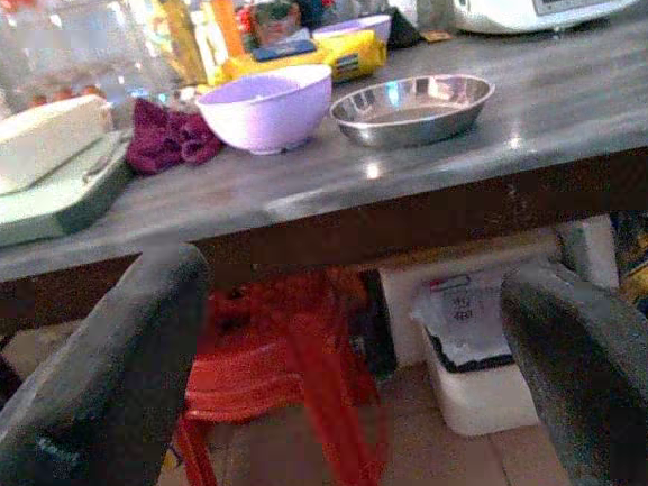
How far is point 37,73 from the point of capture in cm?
91.0

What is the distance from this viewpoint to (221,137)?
46.4 centimetres

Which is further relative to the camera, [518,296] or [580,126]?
[580,126]

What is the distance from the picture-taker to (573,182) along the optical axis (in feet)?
1.212

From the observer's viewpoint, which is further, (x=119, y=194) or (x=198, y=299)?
(x=119, y=194)

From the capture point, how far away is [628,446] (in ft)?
0.208

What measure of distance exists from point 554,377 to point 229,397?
0.642 metres

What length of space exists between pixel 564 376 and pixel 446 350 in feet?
2.547

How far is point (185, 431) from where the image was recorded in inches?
29.33

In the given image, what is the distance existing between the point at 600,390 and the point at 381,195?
30.7 cm

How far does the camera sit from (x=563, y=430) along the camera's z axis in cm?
7.9

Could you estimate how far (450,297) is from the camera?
899 mm

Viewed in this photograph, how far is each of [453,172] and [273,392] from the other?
1.473 feet

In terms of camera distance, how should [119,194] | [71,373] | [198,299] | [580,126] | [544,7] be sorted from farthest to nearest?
[544,7] > [119,194] > [580,126] > [198,299] > [71,373]

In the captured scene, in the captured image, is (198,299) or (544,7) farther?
(544,7)

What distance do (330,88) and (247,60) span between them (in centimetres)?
24.2

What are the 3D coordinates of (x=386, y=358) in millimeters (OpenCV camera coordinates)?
(153, 280, 1097)

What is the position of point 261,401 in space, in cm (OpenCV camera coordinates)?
(-9.2, 23.4, 67.1)

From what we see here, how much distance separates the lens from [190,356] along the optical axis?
92 millimetres

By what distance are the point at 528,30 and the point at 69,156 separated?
66.0cm

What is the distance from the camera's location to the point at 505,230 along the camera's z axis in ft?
1.304

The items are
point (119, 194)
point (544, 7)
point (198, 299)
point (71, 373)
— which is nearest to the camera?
point (71, 373)

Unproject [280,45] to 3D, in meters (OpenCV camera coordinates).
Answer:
(-0.065, -0.298, 0.687)
